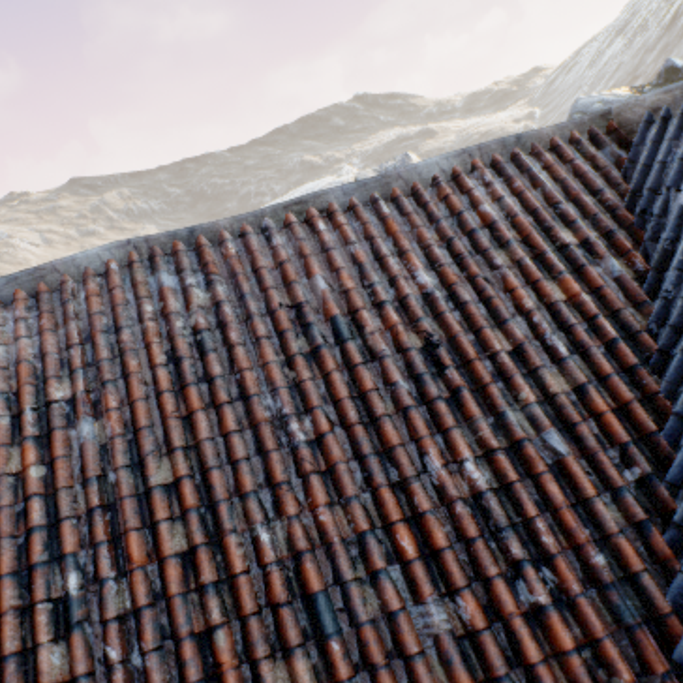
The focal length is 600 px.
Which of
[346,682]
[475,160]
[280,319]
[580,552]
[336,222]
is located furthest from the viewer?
[475,160]

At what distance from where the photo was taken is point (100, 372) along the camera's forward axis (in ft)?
13.4

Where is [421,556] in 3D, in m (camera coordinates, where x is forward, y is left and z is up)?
(3.43, -0.43, -1.21)

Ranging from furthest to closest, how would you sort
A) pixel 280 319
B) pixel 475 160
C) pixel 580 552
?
pixel 475 160 → pixel 280 319 → pixel 580 552

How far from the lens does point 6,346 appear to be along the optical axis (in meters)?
4.26

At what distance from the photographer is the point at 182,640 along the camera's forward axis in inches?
122

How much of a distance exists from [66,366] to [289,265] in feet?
5.97

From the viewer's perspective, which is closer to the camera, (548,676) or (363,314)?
(548,676)

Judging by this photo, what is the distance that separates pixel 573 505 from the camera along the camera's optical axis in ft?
11.9

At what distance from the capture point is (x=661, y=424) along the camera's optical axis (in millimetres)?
3917

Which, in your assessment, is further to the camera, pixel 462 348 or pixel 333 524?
pixel 462 348

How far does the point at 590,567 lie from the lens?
11.1ft

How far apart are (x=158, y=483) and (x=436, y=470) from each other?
1.70 meters

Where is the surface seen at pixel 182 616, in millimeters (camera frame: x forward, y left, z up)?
(3182, 872, -1493)

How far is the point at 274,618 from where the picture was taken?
3225mm

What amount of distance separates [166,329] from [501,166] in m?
3.12

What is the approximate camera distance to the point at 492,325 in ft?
14.4

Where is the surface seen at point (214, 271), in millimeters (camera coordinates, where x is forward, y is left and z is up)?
(4607, 1003, 549)

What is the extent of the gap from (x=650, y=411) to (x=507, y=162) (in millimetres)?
2472

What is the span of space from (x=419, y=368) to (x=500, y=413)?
58 cm

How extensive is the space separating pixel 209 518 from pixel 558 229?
11.0 ft

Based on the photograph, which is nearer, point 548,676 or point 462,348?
point 548,676

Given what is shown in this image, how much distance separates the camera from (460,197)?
5.12 metres
